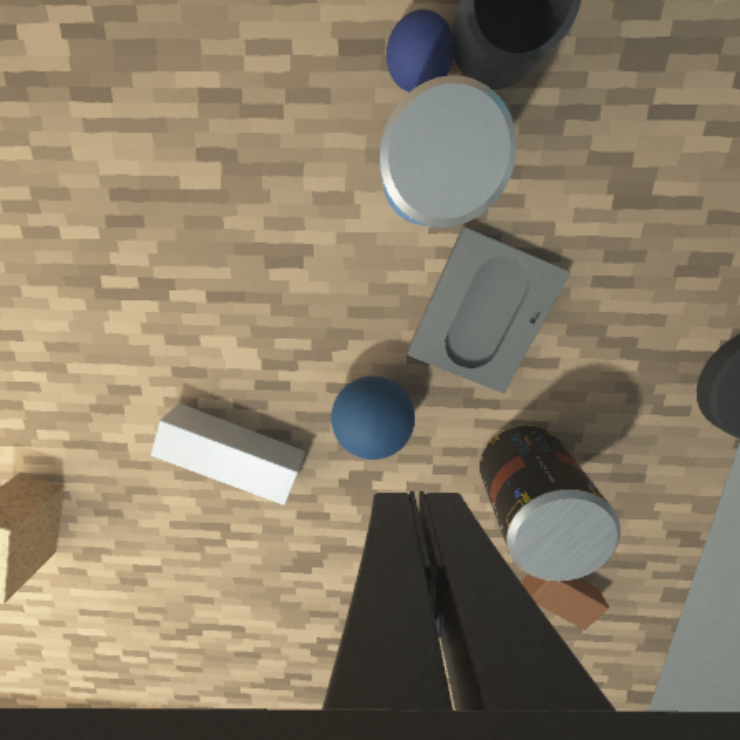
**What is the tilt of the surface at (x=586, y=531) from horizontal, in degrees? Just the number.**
0

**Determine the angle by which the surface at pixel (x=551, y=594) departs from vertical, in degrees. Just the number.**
90

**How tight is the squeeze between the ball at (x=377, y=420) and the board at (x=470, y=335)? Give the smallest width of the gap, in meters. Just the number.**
0.024

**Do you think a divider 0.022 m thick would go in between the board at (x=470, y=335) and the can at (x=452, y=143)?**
No.

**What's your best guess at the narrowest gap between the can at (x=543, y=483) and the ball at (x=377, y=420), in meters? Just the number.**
0.071

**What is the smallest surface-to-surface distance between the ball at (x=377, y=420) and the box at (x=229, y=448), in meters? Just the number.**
0.045

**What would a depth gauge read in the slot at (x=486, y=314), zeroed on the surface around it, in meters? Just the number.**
0.008

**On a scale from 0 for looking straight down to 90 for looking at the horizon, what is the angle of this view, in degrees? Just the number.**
17

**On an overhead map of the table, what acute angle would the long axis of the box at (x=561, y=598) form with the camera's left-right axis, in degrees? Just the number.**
32

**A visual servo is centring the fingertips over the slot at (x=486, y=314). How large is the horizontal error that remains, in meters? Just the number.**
0.072

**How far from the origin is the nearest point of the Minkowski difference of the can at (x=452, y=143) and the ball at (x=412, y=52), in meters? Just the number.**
0.015

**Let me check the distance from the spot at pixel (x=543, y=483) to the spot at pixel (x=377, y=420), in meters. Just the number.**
0.120

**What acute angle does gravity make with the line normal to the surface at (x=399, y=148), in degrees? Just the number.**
0

